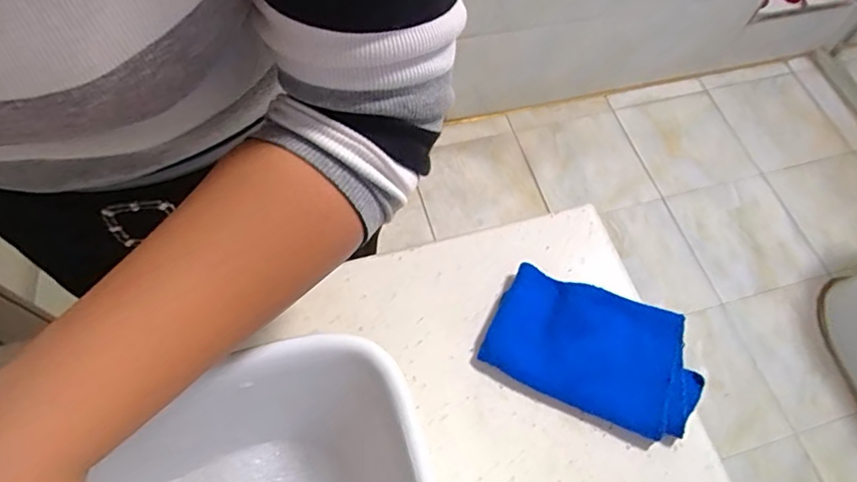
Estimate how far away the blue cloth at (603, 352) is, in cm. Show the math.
Edges: (496, 307), (702, 392)
True size ≈ 16.6 cm
Apparent size = √((702 - 496)² + (392 - 307)²) = 223 px
Focal length ≈ 540 px
Depth = focal length × true size / apparent size = 540 × 16.6 / 223 = 40.2 cm
